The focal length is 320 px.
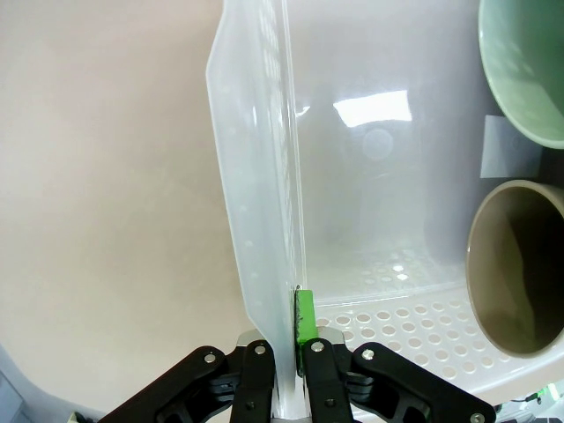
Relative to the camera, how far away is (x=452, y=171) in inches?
8.46

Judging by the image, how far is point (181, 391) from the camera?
0.09 meters

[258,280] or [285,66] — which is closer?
[258,280]

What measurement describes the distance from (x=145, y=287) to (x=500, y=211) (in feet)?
0.89

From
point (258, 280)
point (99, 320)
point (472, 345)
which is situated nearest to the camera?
point (258, 280)

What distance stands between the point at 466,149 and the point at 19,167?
13.81 inches

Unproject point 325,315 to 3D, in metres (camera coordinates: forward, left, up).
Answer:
(0.222, -0.036, -0.070)

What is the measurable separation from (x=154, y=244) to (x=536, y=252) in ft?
0.96

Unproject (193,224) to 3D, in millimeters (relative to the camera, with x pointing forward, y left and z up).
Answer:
(221, 58, -4)

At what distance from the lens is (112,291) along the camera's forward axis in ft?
0.80

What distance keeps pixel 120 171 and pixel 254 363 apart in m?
0.17

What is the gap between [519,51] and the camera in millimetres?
159

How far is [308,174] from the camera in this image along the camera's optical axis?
0.21 metres

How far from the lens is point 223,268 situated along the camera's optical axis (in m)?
0.24

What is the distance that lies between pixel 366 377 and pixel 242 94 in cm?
9.5

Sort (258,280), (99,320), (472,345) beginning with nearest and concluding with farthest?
(258,280) < (472,345) < (99,320)

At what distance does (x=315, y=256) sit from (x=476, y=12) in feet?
0.74

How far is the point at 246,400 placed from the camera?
84 mm

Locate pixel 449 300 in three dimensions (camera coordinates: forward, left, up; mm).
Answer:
(215, -134, -63)

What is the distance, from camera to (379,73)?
19.1 cm

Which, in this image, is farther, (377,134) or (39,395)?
(39,395)

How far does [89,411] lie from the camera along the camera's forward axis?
0.32 m
